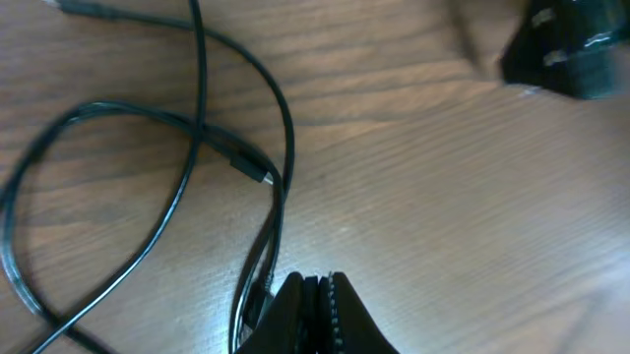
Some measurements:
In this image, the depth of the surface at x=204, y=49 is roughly 7.2 inches.
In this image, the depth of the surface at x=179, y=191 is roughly 6.9 inches.
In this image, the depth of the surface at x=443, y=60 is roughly 8.8 inches.
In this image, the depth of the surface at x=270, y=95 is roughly 7.5 inches.
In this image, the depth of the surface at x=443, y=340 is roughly 8.4 inches.
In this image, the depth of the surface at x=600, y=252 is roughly 9.9 inches.
